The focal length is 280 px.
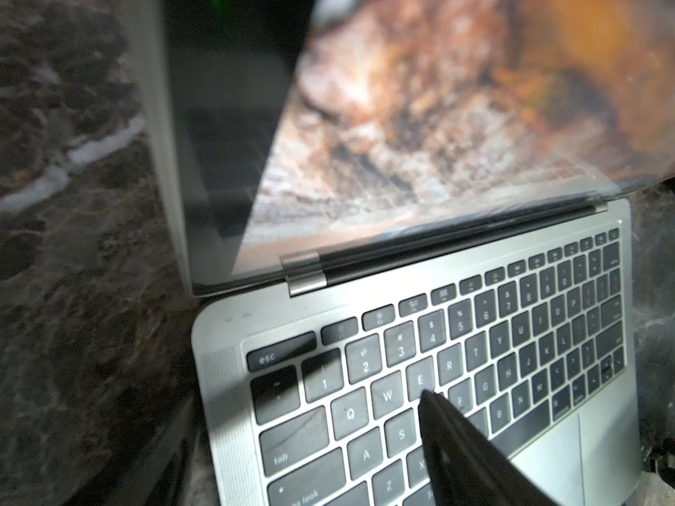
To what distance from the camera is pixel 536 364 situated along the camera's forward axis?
0.182 metres

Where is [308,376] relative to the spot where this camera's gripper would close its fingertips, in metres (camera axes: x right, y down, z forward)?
(-0.002, -0.004, 0.013)

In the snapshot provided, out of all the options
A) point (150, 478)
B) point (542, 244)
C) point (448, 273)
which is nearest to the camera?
point (150, 478)

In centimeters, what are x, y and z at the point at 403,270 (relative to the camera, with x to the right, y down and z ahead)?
(2.9, 0.7, 13.2)

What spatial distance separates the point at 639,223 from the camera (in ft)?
0.885

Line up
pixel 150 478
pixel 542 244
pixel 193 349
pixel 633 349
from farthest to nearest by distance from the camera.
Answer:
pixel 633 349, pixel 542 244, pixel 193 349, pixel 150 478

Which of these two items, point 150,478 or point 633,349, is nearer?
point 150,478

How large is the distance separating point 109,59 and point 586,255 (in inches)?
10.82

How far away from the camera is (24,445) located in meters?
0.071

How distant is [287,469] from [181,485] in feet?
0.126

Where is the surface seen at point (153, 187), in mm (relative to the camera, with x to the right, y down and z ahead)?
(-59, -20, 85)

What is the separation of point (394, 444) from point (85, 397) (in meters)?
0.119

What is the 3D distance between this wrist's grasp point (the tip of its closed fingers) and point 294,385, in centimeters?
1.2

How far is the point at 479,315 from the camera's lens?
15.7cm

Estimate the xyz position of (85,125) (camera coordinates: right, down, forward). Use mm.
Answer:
(-74, -35, 75)

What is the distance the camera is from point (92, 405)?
79 mm

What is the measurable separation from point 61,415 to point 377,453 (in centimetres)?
11.4

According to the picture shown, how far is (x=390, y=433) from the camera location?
0.129 m

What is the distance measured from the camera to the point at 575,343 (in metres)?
0.204

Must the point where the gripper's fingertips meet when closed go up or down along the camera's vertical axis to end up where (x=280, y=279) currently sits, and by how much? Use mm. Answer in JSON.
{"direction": "up", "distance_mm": 39}

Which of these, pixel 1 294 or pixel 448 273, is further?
pixel 448 273

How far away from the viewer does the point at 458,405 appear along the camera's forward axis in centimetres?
14.9

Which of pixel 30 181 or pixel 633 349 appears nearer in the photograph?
pixel 30 181

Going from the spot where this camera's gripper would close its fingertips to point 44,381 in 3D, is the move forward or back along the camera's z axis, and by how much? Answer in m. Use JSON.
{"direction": "back", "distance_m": 0.023}

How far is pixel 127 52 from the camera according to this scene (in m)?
0.080

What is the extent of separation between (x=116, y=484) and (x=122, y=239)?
5.9cm
